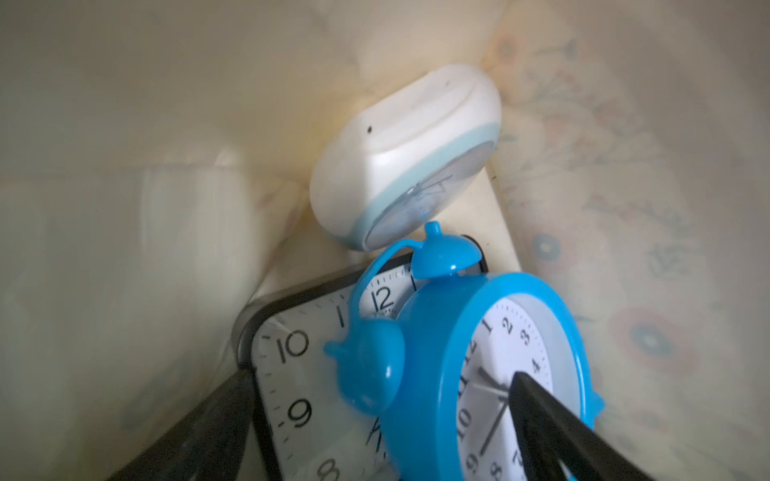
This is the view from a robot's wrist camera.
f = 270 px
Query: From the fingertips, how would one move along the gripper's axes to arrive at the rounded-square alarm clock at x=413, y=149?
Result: Right: 0.4 in, up: 2.9 in, forward: 1.0 in
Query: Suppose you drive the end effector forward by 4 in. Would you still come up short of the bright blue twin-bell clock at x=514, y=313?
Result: No
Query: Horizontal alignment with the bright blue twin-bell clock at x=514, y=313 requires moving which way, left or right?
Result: Right
